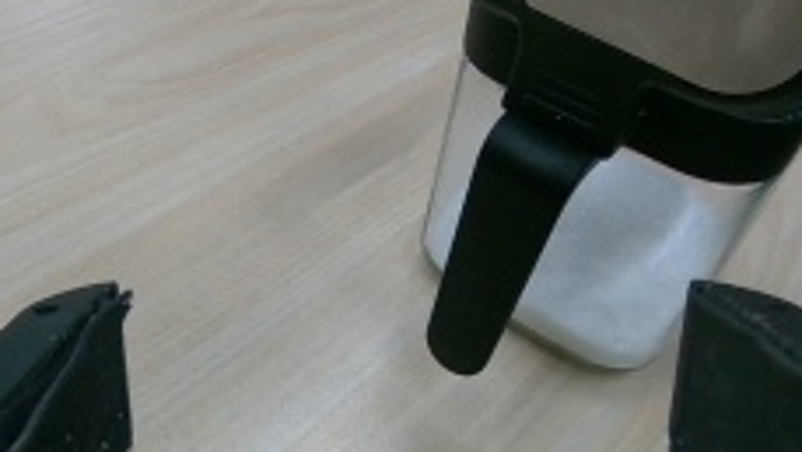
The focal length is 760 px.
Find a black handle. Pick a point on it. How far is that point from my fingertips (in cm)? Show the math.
Where the fingertips would meet: pixel (408, 320), depth ≈ 11.4 cm
Black handle: pixel (537, 155), depth ≈ 13.6 cm
Ahead = object depth - fingertip depth = 13.6 - 11.4 = 2.2 cm
Right of the fingertips ≈ 2.5 cm
Down from the fingertips ≈ -2.8 cm
Distance = sqrt(ahead^2 + right^2 + down^2) = sqrt(2.2^2 + 2.5^2 + (-2.8)^2) = 4.4 cm
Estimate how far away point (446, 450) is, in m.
0.175
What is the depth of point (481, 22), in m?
0.158
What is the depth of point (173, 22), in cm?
29.4
